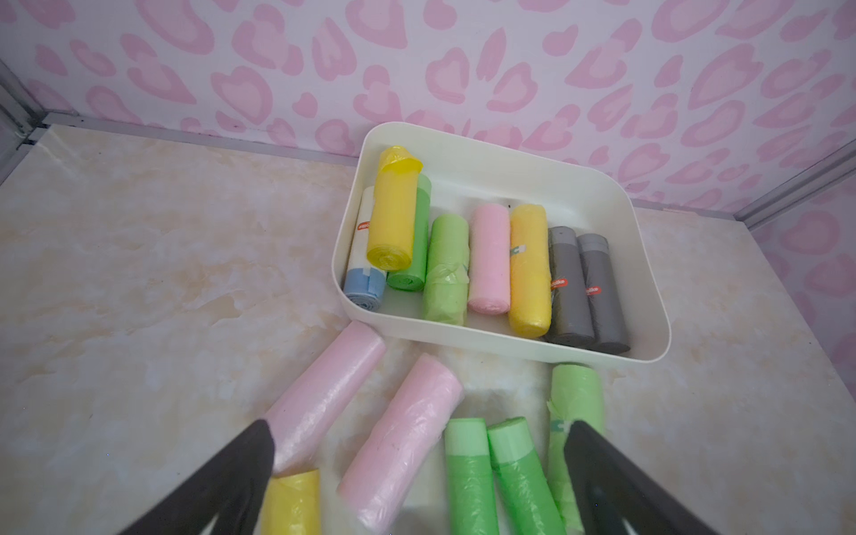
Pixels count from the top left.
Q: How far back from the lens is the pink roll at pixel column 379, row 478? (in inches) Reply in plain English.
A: It's 9.3 inches away.
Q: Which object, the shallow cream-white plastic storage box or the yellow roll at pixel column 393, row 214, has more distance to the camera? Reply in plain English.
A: Probably the shallow cream-white plastic storage box.
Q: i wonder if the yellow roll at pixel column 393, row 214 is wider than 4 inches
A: Nope
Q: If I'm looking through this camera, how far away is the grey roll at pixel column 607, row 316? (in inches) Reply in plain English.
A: It's 13.8 inches away.
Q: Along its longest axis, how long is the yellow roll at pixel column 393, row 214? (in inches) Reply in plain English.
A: Maybe 5.3 inches.
